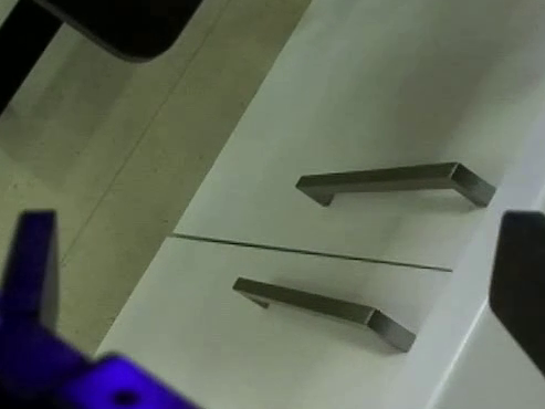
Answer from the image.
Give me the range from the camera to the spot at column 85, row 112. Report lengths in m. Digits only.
1.28

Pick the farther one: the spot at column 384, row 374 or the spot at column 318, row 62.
spot at column 318, row 62

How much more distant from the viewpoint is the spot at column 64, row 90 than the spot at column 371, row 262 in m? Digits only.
0.64

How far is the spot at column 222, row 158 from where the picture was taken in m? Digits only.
1.23

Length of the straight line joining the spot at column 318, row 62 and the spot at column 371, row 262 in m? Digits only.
0.49

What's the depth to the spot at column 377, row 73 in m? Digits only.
0.85

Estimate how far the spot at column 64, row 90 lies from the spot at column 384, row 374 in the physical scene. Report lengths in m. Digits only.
0.90

